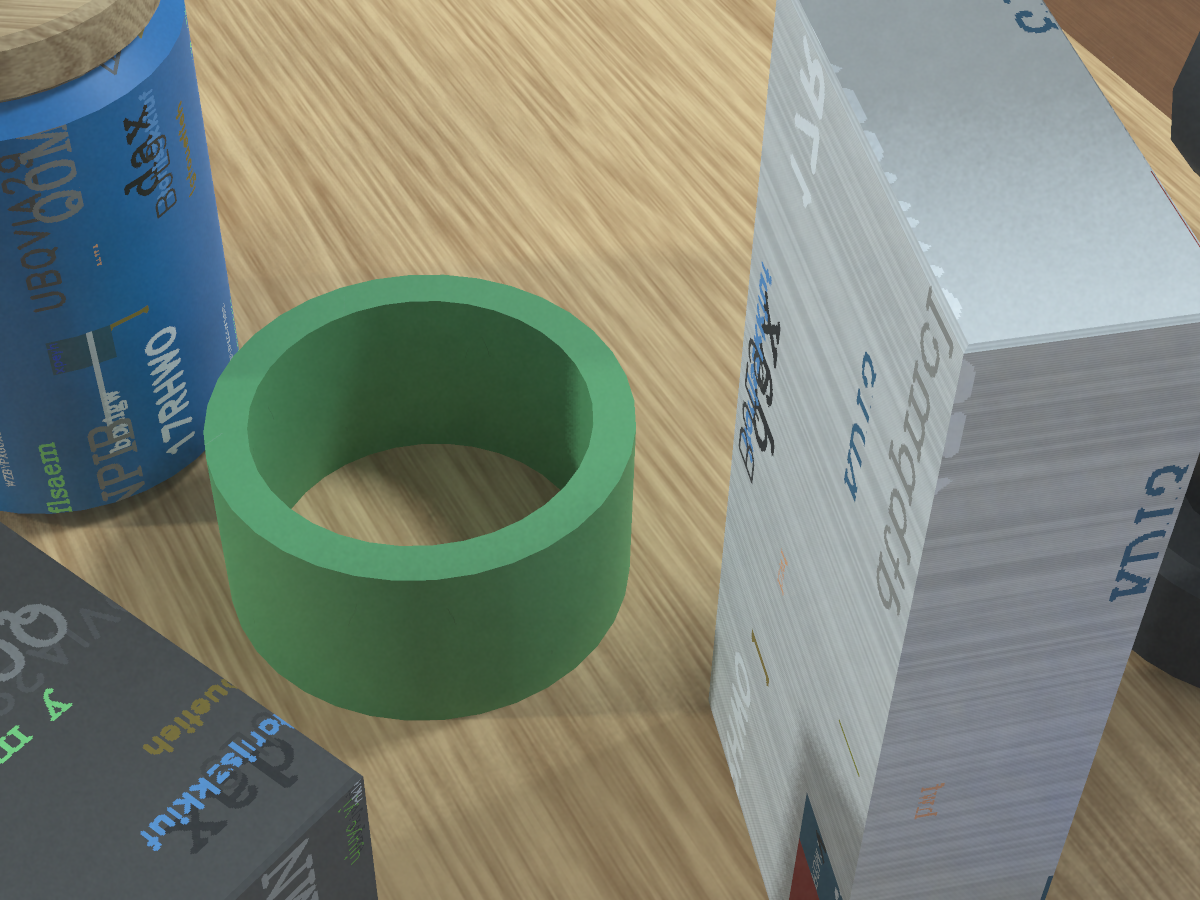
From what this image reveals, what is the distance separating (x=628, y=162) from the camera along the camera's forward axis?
0.57 m

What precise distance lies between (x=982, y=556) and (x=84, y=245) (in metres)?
0.22

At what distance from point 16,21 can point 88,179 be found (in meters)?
0.04

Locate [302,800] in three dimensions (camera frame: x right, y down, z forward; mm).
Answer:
(-41, 49, 272)

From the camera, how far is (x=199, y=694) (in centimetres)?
28.5

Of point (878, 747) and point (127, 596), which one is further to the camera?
point (127, 596)

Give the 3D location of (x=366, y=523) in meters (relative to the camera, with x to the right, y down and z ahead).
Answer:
(-0.056, 0.018, 0.474)

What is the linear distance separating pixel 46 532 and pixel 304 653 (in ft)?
0.28

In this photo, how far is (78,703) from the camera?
11.14 inches

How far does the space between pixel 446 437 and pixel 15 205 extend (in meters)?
0.13

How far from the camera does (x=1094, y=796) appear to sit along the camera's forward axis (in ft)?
1.39

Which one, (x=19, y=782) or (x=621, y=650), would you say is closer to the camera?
(x=19, y=782)

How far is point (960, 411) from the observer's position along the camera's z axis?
0.25 meters

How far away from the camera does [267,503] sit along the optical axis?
41.3 centimetres

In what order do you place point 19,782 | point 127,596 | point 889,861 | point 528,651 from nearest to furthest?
point 19,782
point 889,861
point 528,651
point 127,596

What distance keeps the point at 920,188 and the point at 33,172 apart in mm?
206

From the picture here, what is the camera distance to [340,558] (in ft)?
1.32

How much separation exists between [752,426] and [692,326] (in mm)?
166

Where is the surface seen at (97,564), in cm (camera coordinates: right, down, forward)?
(-11.9, 2.7, 46.3)

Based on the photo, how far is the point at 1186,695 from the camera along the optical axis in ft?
1.45

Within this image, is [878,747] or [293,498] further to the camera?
[293,498]

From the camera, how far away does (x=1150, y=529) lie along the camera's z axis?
0.28 m

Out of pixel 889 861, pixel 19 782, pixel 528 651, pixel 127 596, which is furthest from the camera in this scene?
pixel 127 596
